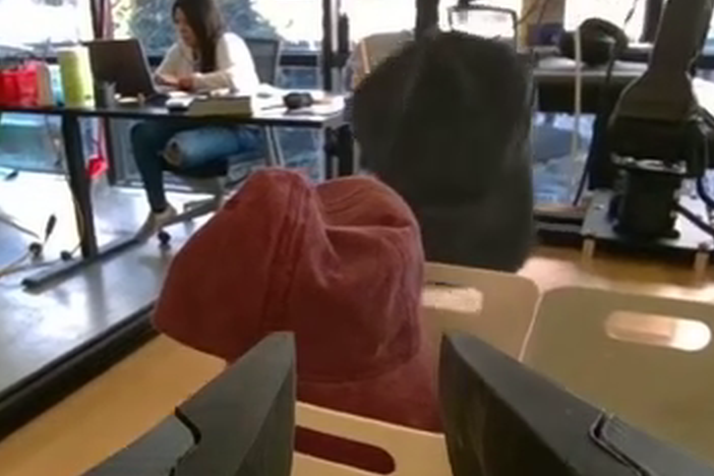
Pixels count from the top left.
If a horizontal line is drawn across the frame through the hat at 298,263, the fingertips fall below it.
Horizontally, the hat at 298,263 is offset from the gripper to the left.
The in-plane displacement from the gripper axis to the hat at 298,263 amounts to 0.02 meters to the left and 0.06 meters down.
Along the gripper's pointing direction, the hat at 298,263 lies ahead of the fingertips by 0.20 meters.
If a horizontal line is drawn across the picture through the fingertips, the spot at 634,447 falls below it.
